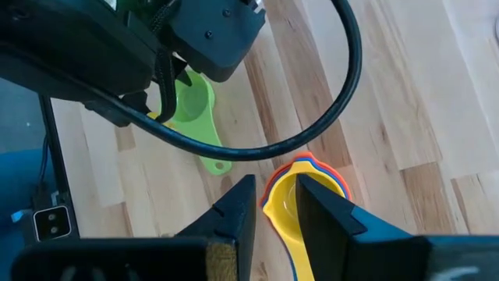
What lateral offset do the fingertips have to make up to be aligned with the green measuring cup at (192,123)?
left by 3.3 in
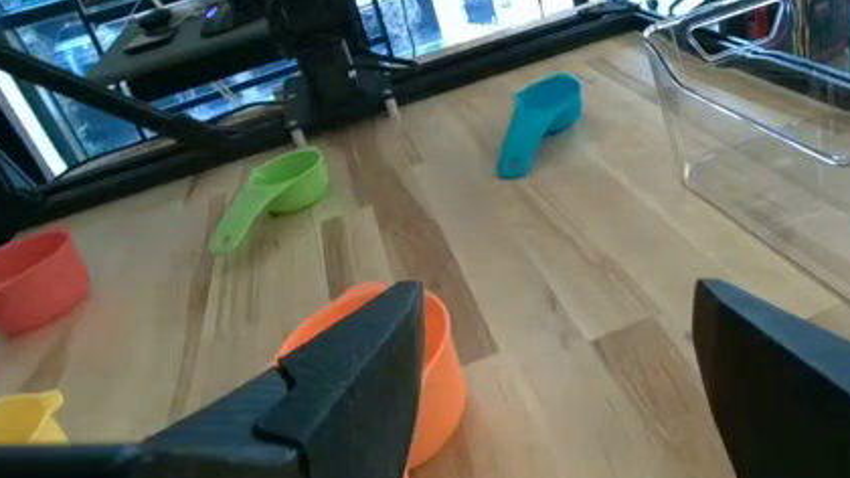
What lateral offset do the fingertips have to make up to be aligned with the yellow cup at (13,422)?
left by 10.7 in
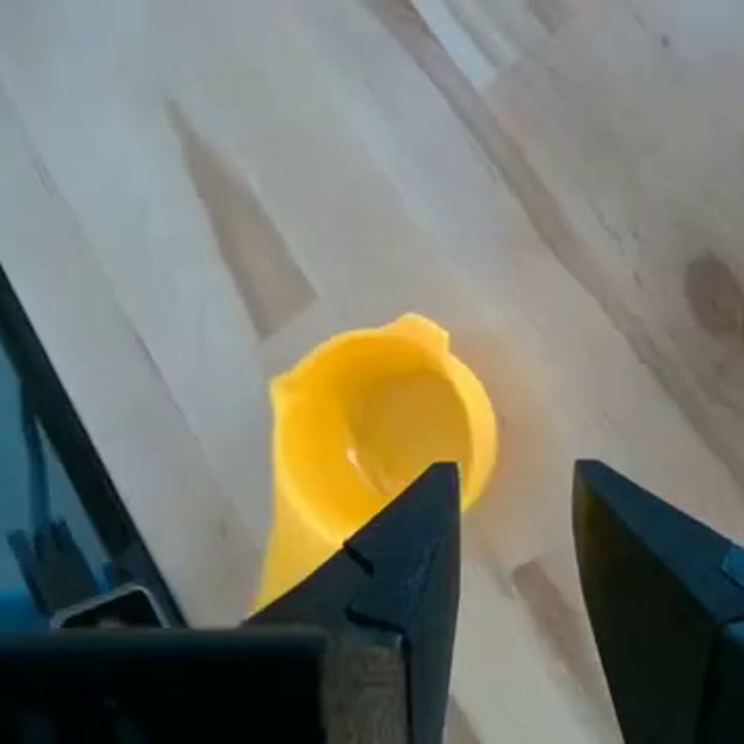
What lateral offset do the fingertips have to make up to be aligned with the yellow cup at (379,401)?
left by 1.6 in
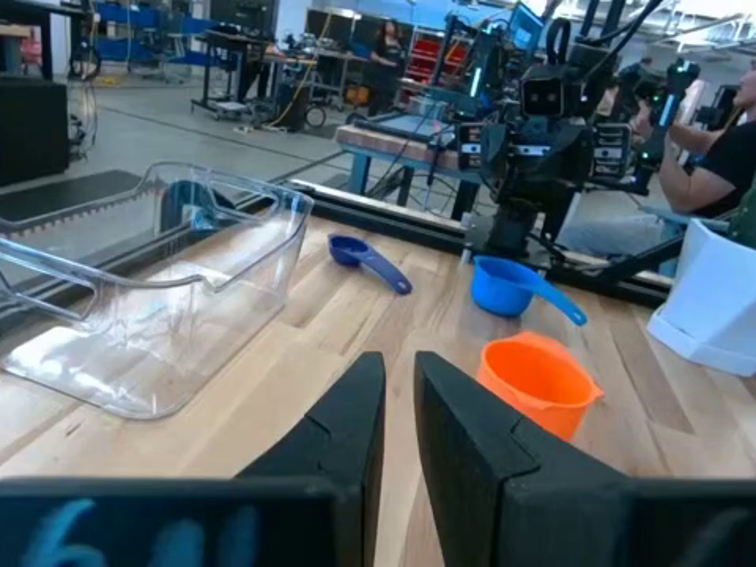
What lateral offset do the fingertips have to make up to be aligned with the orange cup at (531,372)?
right by 5.1 in
